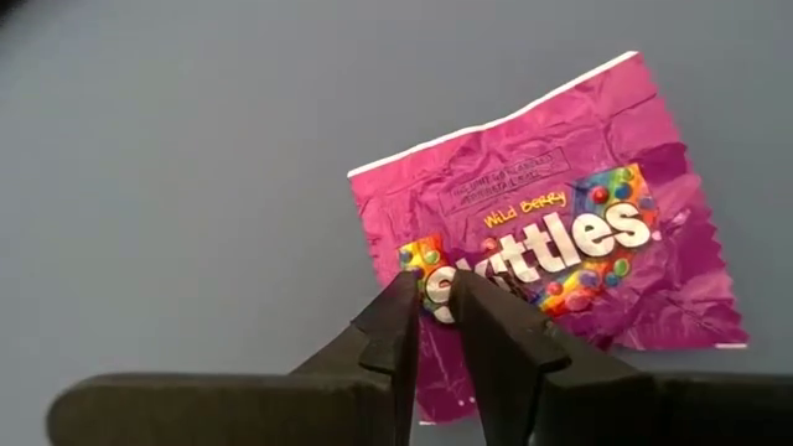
the purple packet located at (x=547, y=268) distance (gripper tips) (centimetres): 3.0
